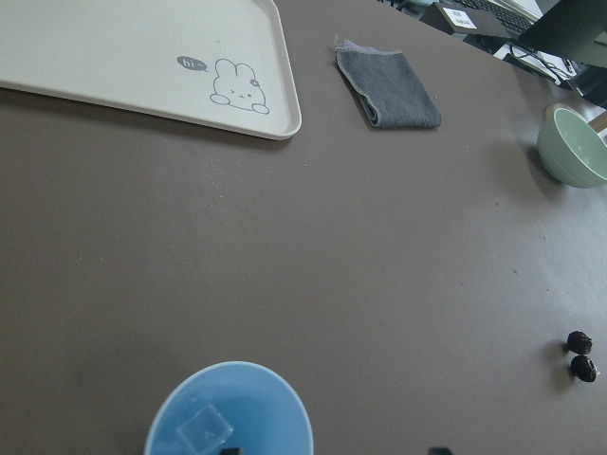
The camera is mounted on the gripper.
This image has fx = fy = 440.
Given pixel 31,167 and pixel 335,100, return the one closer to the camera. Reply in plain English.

Depth-wise, of pixel 31,167 and pixel 335,100, the nearer is pixel 31,167.

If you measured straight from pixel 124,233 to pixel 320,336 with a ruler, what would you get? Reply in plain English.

In the real scene, pixel 124,233 and pixel 320,336 are separated by 163 mm, point to point.

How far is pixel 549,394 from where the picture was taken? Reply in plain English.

Along the camera's viewing axis, pixel 549,394 is 435 mm out.

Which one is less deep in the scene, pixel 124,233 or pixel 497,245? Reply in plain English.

When pixel 124,233 and pixel 497,245 are compared by distance to the camera, the closer is pixel 124,233.

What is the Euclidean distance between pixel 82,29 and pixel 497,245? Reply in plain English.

The distance separating pixel 82,29 and pixel 497,245 is roughly 475 mm.

